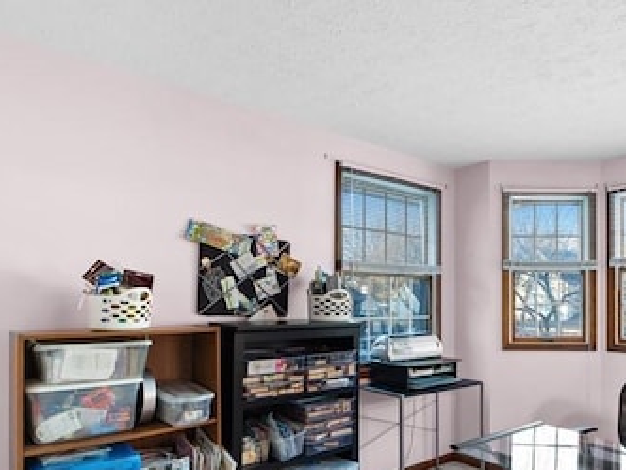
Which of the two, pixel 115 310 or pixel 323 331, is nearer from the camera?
pixel 115 310

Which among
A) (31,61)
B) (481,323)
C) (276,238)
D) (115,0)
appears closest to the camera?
(115,0)

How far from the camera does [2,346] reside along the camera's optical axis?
2.26 metres

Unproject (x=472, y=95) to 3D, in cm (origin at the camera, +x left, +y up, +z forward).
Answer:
(-86, 73, 261)

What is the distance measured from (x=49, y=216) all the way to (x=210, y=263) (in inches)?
28.8

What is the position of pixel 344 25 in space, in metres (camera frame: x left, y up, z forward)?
(-0.15, 0.81, 2.08)

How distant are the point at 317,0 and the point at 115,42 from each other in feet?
3.12

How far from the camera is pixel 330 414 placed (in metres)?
2.75

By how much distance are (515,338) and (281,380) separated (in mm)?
2020

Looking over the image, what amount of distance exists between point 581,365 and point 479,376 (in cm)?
79

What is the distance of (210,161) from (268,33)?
0.88 m

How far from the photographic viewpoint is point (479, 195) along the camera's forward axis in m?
3.78

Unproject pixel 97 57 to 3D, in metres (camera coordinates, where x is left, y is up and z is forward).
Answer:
(0.93, 0.77, 2.56)

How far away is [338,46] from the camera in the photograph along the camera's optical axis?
2247 mm

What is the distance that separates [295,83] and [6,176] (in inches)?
51.8

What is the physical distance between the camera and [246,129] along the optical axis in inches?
118

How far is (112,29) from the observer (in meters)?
2.29

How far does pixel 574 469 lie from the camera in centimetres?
167

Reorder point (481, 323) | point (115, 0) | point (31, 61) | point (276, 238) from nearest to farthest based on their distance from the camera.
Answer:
point (115, 0) < point (31, 61) < point (276, 238) < point (481, 323)

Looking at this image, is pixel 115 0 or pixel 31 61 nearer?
pixel 115 0

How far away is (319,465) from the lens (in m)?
2.70

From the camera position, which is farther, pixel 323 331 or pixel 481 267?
pixel 481 267

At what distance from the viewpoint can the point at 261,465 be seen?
2.51 metres
